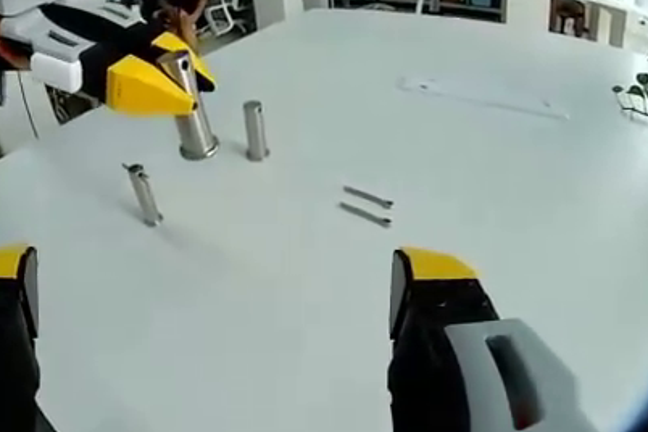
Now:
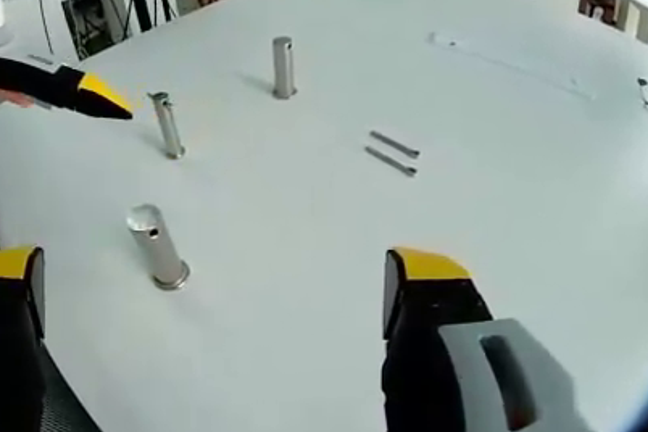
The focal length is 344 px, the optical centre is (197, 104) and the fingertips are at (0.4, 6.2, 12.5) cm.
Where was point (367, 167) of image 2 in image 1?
[343, 223]
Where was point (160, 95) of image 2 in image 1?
[135, 167]
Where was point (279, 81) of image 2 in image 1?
[252, 144]
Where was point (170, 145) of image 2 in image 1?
[147, 213]
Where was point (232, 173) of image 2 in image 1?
[210, 239]
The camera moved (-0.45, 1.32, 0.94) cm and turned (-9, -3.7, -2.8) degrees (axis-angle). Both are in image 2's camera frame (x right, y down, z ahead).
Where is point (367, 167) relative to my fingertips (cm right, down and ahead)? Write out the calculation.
Same point in image 1: (343, 223)
Lens distortion: too large to triangulate
Depth by eye ≈ 25.6 cm
Right of the camera ≈ 14.0 cm
Down from the camera ≈ 5.2 cm
Offset = (right, down, depth) - fingertips = (14.0, 5.2, 25.6) - (0.4, 6.2, 12.5) = (13.6, -1.0, 13.1) cm
If I closed now, would that point be between the fingertips? no
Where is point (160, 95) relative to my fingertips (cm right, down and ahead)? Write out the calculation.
Same point in image 1: (135, 167)
Lens distortion: too large to triangulate
Depth by eye ≈ 28.1 cm
Right of the camera = (x - centre x) · depth / focal length = (160 - 197) · 28.1 / 344 = -3.0 cm
Down from the camera = (y - centre y) · depth / focal length = (95 - 104) · 28.1 / 344 = -0.7 cm
Offset = (right, down, depth) - fingertips = (-3.0, -0.7, 28.1) - (0.4, 6.2, 12.5) = (-3.4, -6.9, 15.6) cm
If I closed now, would that point be between the fingertips? no
